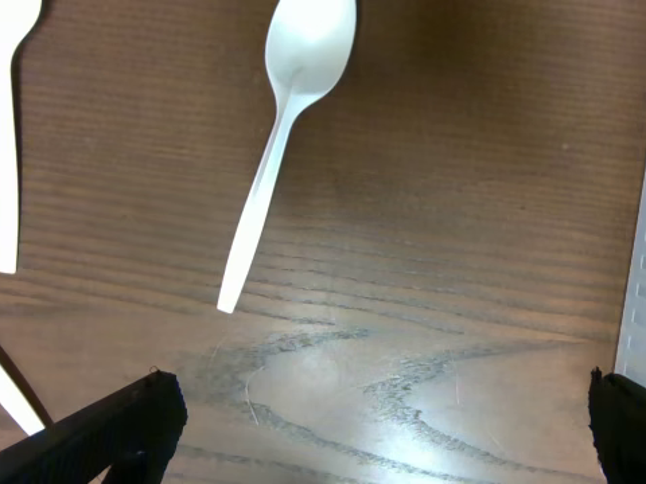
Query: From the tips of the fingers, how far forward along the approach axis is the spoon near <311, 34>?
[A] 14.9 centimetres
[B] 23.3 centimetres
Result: A
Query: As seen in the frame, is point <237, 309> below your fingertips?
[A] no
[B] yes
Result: A
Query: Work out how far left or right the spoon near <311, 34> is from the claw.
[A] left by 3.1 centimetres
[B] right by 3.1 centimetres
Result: A
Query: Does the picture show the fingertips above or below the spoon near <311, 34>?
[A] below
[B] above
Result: A
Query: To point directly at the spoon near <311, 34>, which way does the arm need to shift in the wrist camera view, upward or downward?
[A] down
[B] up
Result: B
